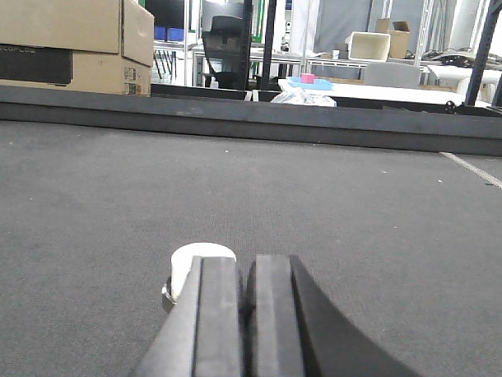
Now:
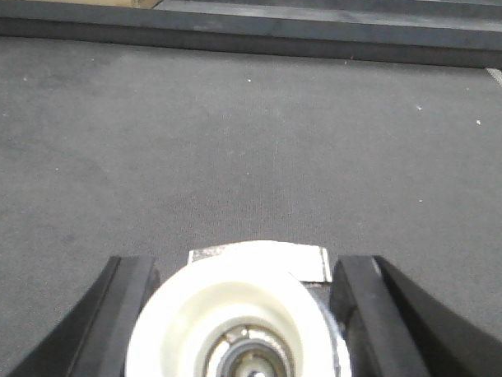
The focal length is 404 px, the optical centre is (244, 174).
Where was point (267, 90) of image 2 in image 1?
[243, 158]
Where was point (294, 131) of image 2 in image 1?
[269, 180]
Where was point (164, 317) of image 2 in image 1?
out of view
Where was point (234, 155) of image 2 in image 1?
[211, 194]
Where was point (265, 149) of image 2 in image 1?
[241, 191]
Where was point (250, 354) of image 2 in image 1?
out of view
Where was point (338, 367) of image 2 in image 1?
out of view
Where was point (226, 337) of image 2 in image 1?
out of view
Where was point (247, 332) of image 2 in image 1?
out of view
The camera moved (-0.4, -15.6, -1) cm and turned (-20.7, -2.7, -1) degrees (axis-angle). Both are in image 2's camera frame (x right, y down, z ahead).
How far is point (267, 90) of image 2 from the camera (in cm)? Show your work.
Match in image 1: (243, 158)
Lens distortion: small
Corrected for the turn = (243, 158) rotated by (20.7, 2.7, 1) degrees = (265, 3)
Parallax in y = 3 - 90 = -87 px
Pixels from centre = 3 - 174 = -171 px
Depth = (focal length · move down - pixels from centre · move ahead) / parallax = (404 · (-15.6) - (-171) · (-1)) / (-87) = (-6302.4 - 171) / (-87) = -6473.4 / (-87) = 74.4 cm
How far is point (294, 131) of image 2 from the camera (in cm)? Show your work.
Match in image 1: (269, 180)
Lens distortion: small
Corrected for the turn = (269, 180) rotated by (20.7, 2.7, 1) degrees = (292, 28)
Parallax in y = 28 - 131 = -103 px
Pixels from centre = 28 - 174 = -146 px
Depth = (focal length · move down - pixels from centre · move ahead) / parallax = (404 · (-15.6) - (-146) · (-1)) / (-103) = (-6302.4 - 146) / (-103) = -6448.4 / (-103) = 62.6 cm
